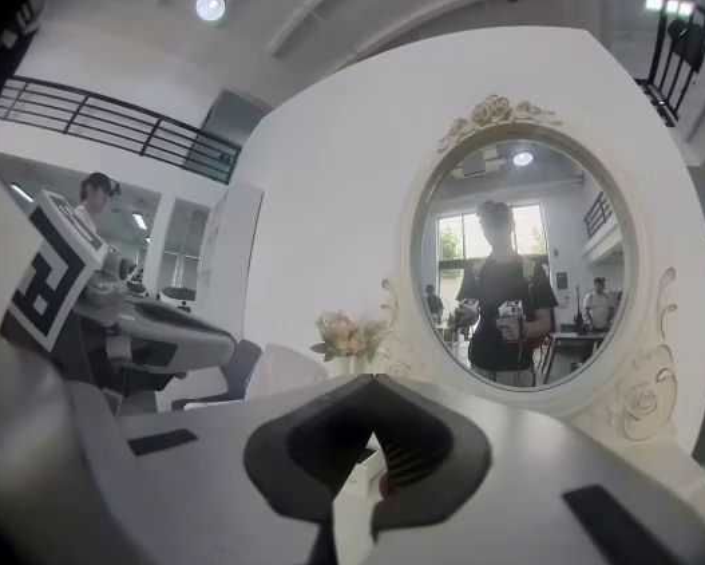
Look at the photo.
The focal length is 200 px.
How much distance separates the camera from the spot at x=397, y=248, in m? roughly 0.477m
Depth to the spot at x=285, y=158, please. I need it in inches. roughly 47.0in
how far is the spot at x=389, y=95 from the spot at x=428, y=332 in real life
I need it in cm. roughly 84.7cm
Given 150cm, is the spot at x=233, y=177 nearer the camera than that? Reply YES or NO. NO
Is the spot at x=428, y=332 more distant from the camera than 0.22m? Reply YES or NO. YES
